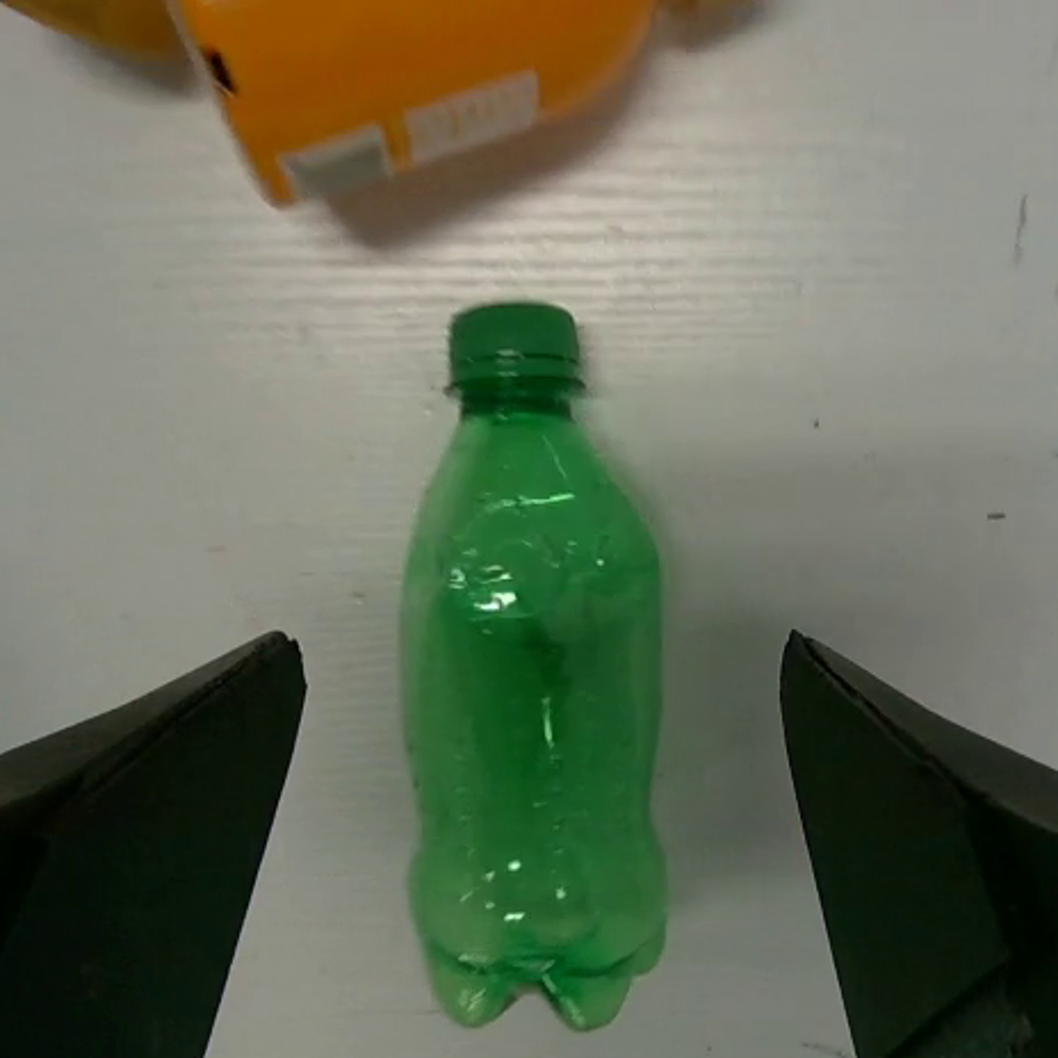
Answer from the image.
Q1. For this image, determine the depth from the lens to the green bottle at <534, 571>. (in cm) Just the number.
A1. 20

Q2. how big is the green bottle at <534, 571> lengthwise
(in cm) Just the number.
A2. 15

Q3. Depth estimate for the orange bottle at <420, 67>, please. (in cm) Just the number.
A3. 16

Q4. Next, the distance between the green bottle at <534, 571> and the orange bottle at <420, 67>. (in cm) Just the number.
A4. 10

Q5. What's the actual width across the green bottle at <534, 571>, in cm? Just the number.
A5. 6

